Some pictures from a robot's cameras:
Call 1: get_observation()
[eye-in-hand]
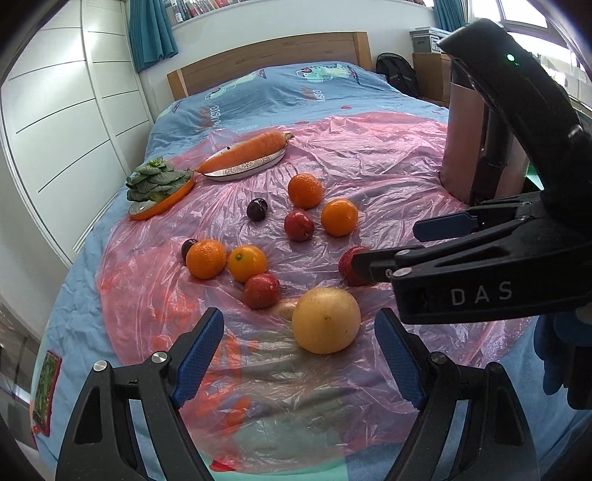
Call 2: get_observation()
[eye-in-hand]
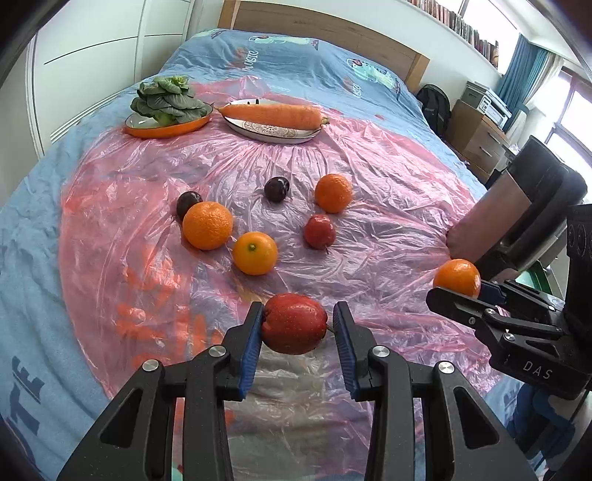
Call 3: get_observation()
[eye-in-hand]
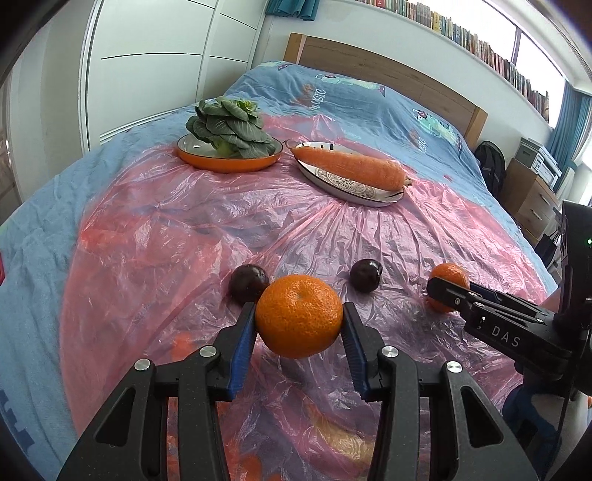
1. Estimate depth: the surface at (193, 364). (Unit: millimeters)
66
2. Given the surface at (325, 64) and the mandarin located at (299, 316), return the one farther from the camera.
surface at (325, 64)
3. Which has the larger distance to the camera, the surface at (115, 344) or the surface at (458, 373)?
surface at (115, 344)
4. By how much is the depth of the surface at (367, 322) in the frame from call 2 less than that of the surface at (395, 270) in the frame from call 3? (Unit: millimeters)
27
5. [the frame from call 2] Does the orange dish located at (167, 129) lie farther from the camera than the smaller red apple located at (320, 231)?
yes
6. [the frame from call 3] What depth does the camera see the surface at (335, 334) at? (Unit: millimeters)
103
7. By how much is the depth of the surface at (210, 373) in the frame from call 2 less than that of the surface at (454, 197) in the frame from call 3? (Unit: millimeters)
334
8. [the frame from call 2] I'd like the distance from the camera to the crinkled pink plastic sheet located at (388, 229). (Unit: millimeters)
264
